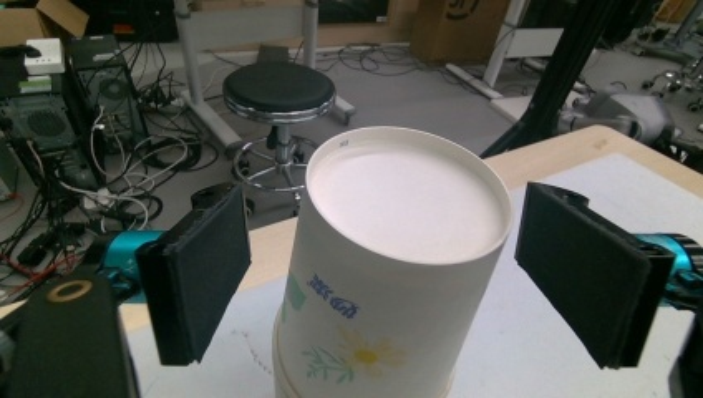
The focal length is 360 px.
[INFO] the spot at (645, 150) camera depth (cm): 55
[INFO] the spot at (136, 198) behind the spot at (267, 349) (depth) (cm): 97
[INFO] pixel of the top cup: (390, 281)
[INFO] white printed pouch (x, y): can't see any white printed pouch
